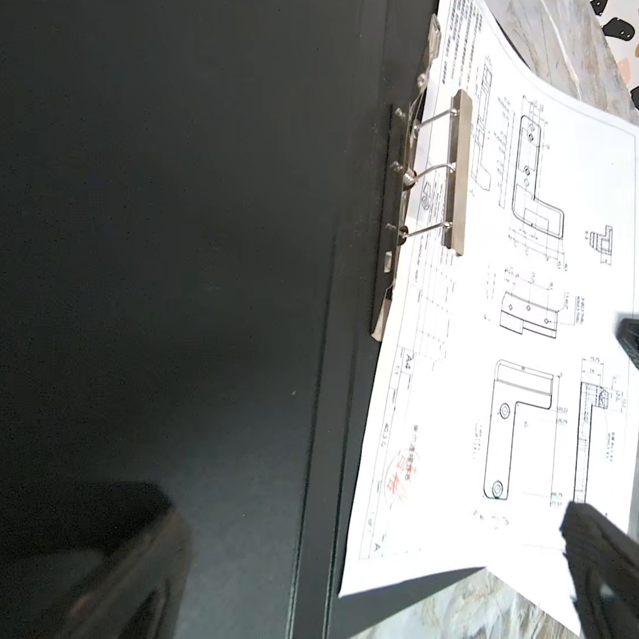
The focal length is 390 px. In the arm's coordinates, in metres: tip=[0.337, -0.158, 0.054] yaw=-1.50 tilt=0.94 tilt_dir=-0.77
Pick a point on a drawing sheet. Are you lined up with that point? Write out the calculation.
Drawing sheet: pixel (500, 433)
Spot straight below the gripper: (285, 496)
Error right in the image ≈ 0.137 m
Error up in the image ≈ -0.001 m
Image right, in the arm's axes = (cos(yaw), sin(yaw)) = (cos(-1.50), sin(-1.50)) = (0.071, -0.997)
Image up, in the arm's axes = (-sin(yaw), cos(yaw)) = (0.997, 0.071)
Move = error right × image right + error up × image up = 0.137 × (0.071, -0.997) + (-0.001) × (0.997, 0.071) = (0.009, -0.137) m
New position = tip + move = (0.337, -0.158) + (0.009, -0.137) = (0.346, -0.295) m
Distance to move = √(0.009² + (-0.137)²) = 0.137 m
Lined up (within 0.02 m)? 0.137 ≥ 0.02, so no
